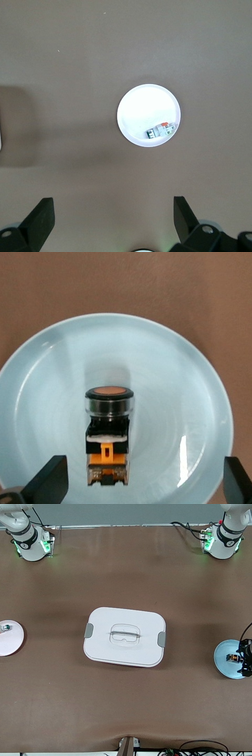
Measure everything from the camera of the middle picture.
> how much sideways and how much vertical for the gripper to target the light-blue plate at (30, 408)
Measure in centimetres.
9.4 cm to the left, 2.8 cm up
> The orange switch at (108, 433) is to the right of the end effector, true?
no
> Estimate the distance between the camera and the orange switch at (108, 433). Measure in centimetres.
18.1 cm
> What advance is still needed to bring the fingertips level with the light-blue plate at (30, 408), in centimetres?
4.7 cm
